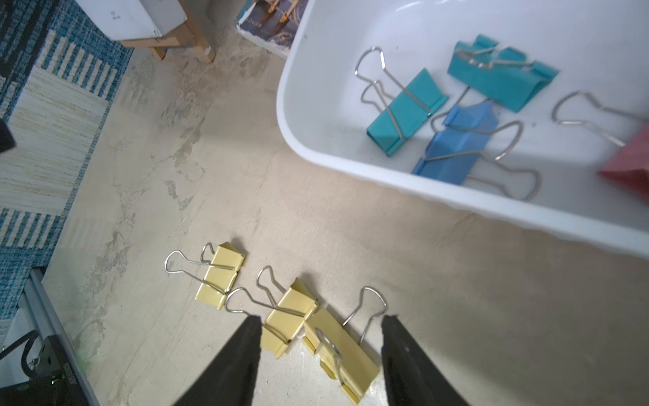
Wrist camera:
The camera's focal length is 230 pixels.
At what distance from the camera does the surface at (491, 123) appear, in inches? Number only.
5.5
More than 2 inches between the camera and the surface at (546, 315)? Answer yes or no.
yes
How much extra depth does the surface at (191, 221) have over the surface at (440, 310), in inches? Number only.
5.1
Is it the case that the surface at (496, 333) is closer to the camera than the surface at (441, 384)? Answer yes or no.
no
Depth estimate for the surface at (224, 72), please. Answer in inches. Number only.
11.9
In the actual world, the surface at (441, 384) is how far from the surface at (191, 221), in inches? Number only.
10.9
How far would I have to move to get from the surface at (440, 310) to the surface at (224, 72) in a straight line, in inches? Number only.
13.4
